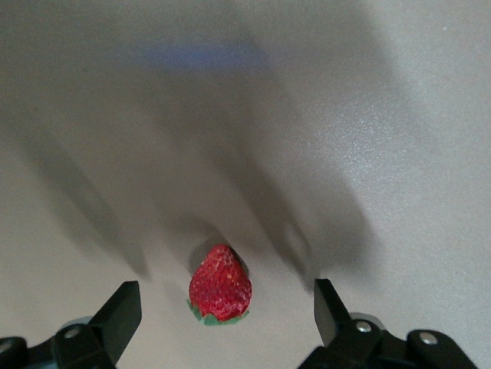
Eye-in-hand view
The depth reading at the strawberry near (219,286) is 5 inches.
